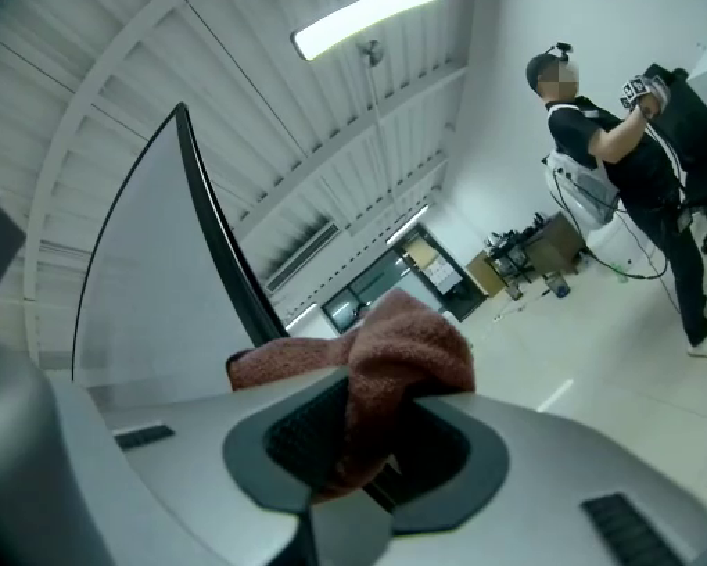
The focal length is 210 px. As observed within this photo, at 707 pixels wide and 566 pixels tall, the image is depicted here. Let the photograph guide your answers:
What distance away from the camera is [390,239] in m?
4.091

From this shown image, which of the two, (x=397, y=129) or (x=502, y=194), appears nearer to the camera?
(x=397, y=129)

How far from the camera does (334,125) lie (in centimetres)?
169.5

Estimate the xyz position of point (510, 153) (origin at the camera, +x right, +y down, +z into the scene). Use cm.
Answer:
(199.4, -162.7, 197.1)

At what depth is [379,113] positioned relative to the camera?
1693 mm

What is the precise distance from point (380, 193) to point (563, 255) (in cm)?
283.3

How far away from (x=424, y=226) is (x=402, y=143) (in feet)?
6.616

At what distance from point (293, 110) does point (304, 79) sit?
0.258 meters

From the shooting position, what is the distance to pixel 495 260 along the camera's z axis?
3396mm

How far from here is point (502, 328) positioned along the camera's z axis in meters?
2.499

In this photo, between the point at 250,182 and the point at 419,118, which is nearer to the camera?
the point at 250,182

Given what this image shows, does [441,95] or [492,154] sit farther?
[492,154]

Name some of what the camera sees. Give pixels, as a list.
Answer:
- cloth (406, 346)

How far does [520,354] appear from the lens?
172.5 cm

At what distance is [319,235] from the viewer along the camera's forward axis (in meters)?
2.742

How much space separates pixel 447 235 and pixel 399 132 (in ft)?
7.886

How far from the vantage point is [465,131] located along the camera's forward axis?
7.705 ft

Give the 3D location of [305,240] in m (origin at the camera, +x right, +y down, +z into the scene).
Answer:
(-0.723, -0.629, 3.089)
